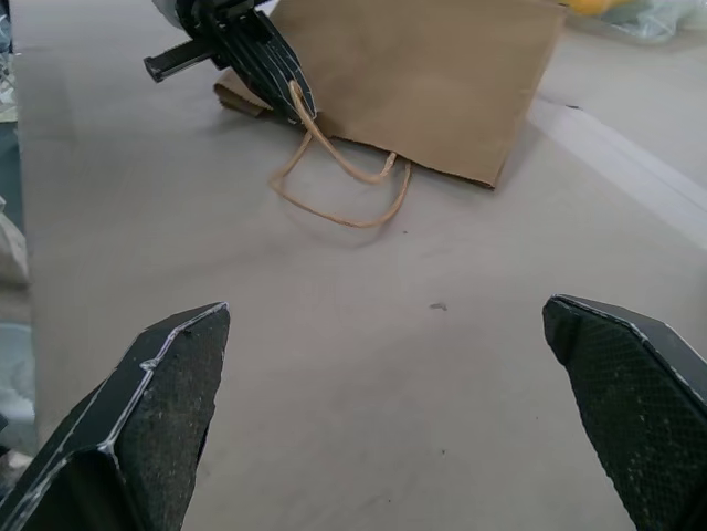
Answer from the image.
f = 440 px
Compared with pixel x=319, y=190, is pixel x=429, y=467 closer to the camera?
yep
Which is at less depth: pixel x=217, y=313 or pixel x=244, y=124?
Pixel x=217, y=313, it seems.
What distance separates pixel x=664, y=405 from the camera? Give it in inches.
About 2.6 in from the camera.
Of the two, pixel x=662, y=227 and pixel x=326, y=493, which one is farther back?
The farther one is pixel x=662, y=227.
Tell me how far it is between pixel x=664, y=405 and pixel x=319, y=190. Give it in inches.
Roughly 7.8 in in a straight line.
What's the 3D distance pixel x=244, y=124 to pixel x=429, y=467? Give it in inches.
Somewhere around 9.2 in.
